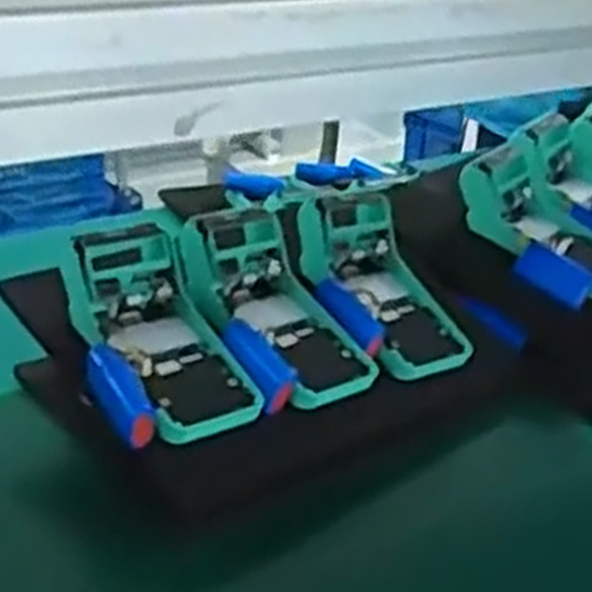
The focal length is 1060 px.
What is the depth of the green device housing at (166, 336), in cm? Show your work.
Edge pixels: (89, 225), (208, 437)
Actual size ≈ 16.6 cm
Apparent size = sqrt((208 - 89)^2 + (437 - 225)^2) = 243 px
Distance = focal length * actual size / apparent size = 1060 * 16.6 / 243 = 72.4 cm
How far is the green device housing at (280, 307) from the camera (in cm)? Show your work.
Edge pixels: (204, 213), (334, 403)
Actual size ≈ 17.0 cm
Apparent size = sqrt((334 - 204)^2 + (403 - 213)^2) = 230 px
Distance = focal length * actual size / apparent size = 1060 * 17.0 / 230 = 78.3 cm
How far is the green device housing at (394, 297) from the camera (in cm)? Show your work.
Edge pixels: (316, 191), (425, 377)
Actual size ≈ 17.3 cm
Apparent size = sqrt((425 - 316)^2 + (377 - 191)^2) = 216 px
Distance = focal length * actual size / apparent size = 1060 * 17.3 / 216 = 84.9 cm
